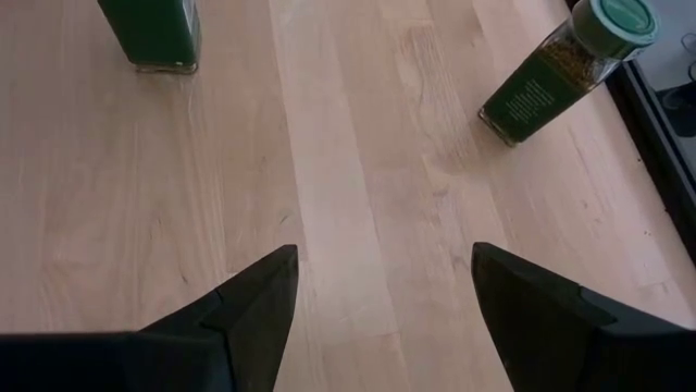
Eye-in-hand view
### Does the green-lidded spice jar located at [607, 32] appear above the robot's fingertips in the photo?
Yes.

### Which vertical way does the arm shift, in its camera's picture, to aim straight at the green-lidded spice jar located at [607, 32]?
For the fingers to point right at the green-lidded spice jar located at [607, 32], the wrist-cam view says move up.

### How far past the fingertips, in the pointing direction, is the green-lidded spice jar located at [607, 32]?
The along-axis distance from the fingertips to the green-lidded spice jar located at [607, 32] works out to 10.6 cm.

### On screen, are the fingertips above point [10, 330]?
Yes.

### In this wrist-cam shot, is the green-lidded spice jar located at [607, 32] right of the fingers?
Yes.

